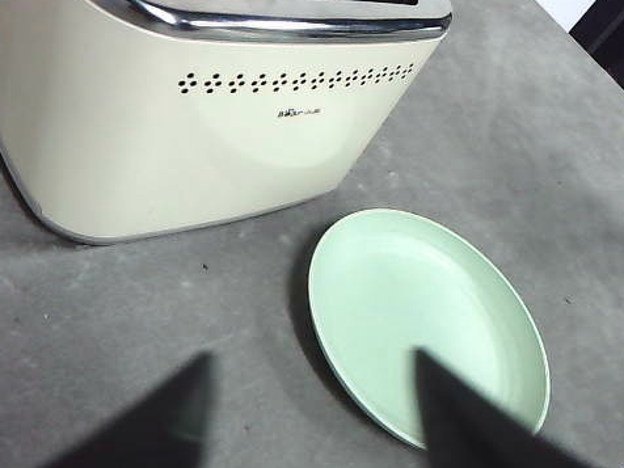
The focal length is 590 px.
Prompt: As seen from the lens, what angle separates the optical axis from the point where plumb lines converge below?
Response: ~46°.

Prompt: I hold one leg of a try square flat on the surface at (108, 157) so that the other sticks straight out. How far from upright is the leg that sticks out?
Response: ~88°.

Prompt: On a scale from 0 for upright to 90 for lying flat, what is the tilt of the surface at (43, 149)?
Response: ~0°.

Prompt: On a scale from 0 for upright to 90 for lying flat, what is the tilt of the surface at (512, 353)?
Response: ~63°.

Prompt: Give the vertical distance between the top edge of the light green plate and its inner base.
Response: ~20 millimetres.

